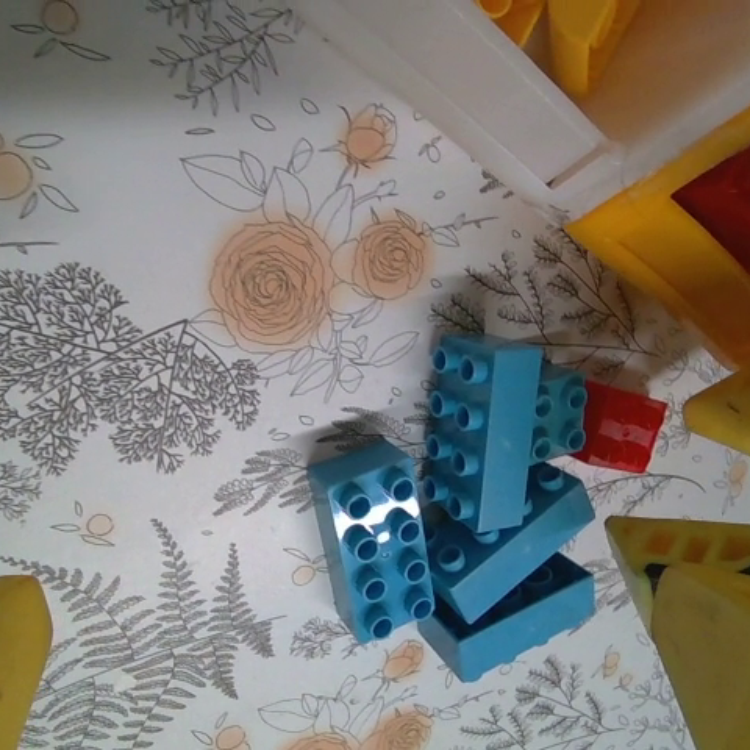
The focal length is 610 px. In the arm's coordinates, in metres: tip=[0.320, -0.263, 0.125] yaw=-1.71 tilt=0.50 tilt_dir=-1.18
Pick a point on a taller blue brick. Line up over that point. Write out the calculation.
Taller blue brick: pixel (505, 407)
Going straight down, the gripper lands at: (199, 423)
Offset right in the image ≈ 0.092 m
Offset up in the image ≈ 0.002 m
Image right, in the arm's axes = (cos(yaw), sin(yaw)) = (cos(-1.71), sin(-1.71)) = (-0.139, -0.990)
Image up, in the arm's axes = (-sin(yaw), cos(yaw)) = (0.990, -0.139)
Move = offset right * image right + offset up * image up = 0.092 * (-0.139, -0.990) + 0.002 * (0.990, -0.139) = (-0.011, -0.091) m
New position = tip + move = (0.320, -0.263) + (-0.011, -0.091) = (0.309, -0.354) m
Length of the move = sqrt((-0.011)^2 + (-0.091)^2) = 0.092 m
Lined up before moving (within 0.02 m)? 0.092 >= 0.02, so no
